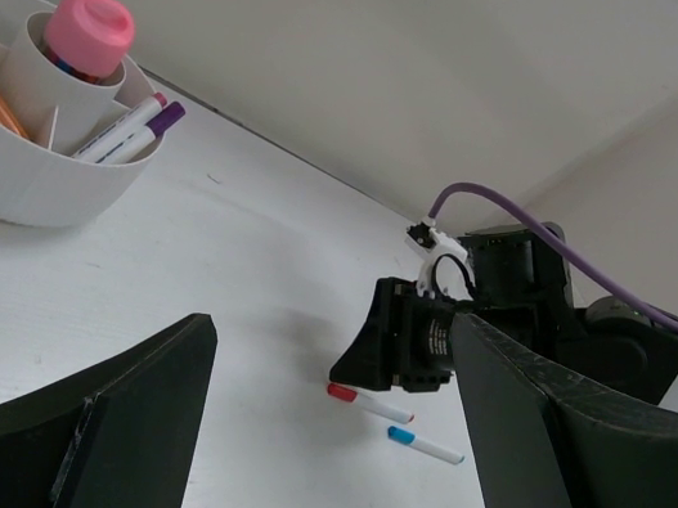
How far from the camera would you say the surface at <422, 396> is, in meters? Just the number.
0.605
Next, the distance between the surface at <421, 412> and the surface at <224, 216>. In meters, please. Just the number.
0.317
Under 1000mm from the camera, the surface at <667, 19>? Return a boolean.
true
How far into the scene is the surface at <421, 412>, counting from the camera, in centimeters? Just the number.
58.4
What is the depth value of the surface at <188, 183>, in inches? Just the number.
20.4
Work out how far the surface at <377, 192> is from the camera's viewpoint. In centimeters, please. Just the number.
86.3
